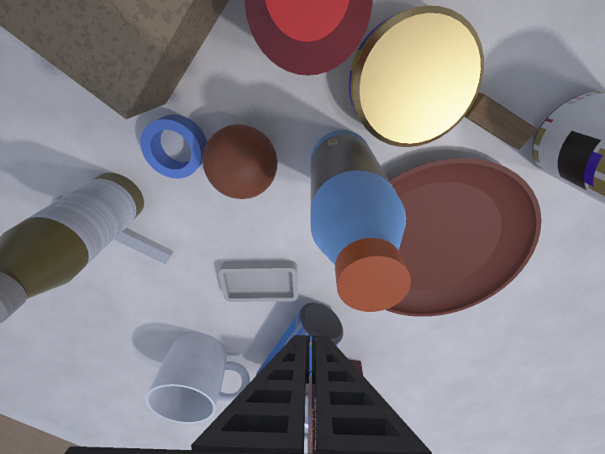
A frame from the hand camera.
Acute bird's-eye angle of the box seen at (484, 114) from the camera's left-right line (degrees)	27
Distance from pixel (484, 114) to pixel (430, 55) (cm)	7
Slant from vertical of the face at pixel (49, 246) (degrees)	21
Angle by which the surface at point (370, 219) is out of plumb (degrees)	22
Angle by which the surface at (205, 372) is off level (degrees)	89
